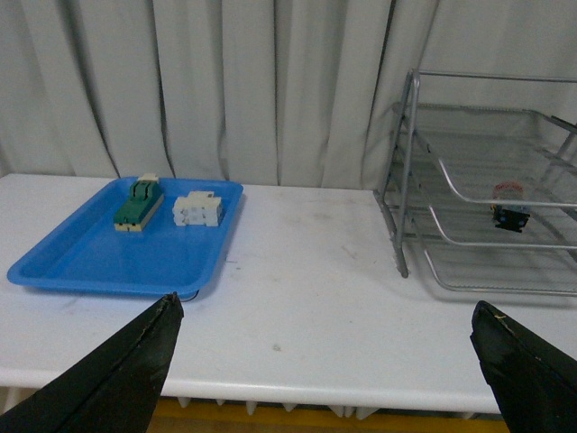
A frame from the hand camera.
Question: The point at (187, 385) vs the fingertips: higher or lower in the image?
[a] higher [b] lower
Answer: b

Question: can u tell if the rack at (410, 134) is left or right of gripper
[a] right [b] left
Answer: a

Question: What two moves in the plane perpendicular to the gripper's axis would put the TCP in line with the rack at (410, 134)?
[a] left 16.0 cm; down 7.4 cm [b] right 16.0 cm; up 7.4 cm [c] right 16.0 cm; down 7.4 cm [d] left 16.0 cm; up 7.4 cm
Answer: c

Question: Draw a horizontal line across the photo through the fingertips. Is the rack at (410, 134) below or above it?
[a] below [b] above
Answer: b

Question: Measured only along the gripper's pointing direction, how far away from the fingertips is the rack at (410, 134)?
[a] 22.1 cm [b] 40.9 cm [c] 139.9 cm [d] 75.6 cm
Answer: b

